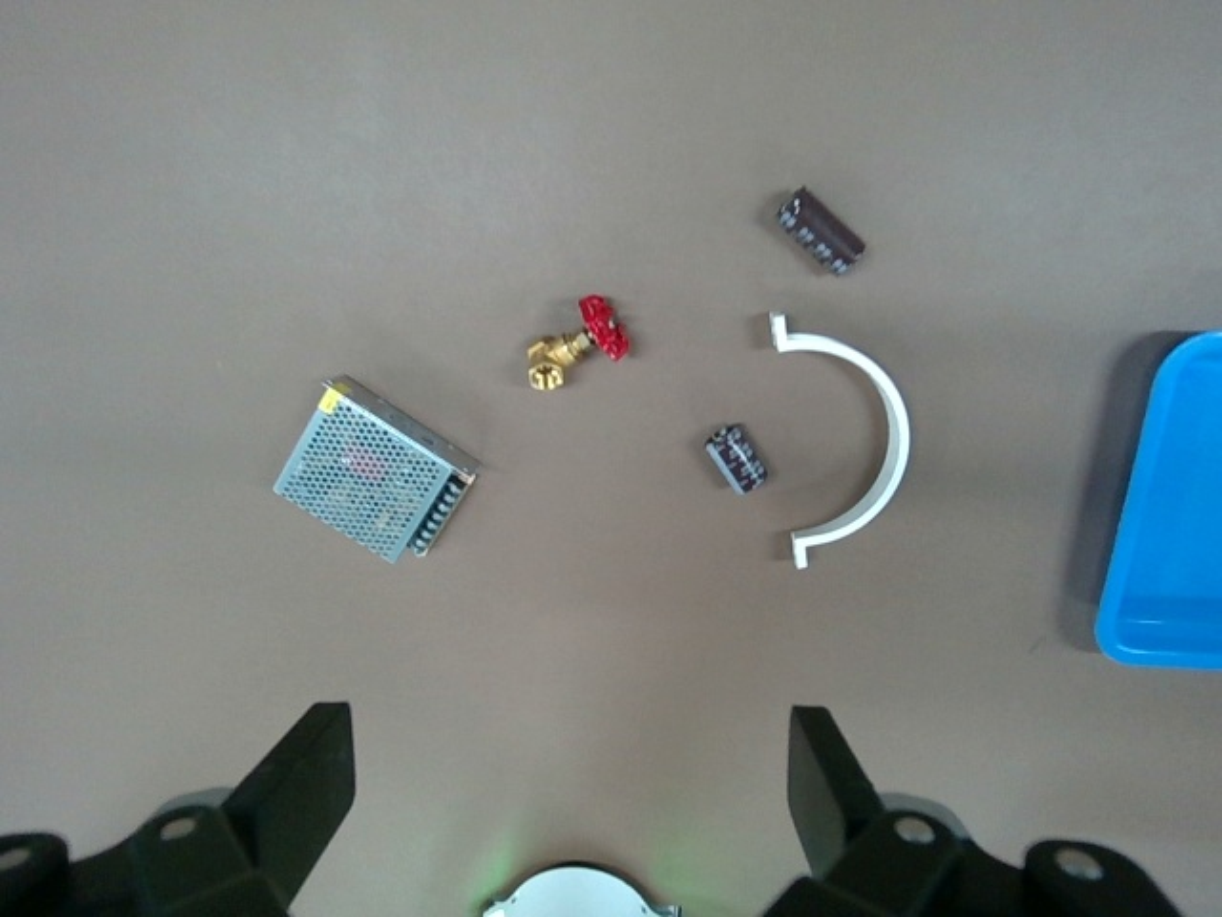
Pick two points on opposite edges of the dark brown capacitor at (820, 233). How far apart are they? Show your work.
Physical span ≈ 6.4 cm
Edge pixels: (786, 201), (853, 264)
Span in the image = √((853 - 786)² + (264 - 201)²) = 92 px
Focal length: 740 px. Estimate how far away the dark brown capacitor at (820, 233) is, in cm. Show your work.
Depth = focal length · physical span / span in the image = 740 · 6.4 / 92 = 51.5 cm
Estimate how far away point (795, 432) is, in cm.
57.7
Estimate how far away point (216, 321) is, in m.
0.57
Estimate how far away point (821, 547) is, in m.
0.60
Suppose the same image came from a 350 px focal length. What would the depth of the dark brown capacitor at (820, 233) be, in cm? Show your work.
Depth = focal length · physical span / span in the image = 350 · 6.4 / 92 = 24.3 cm
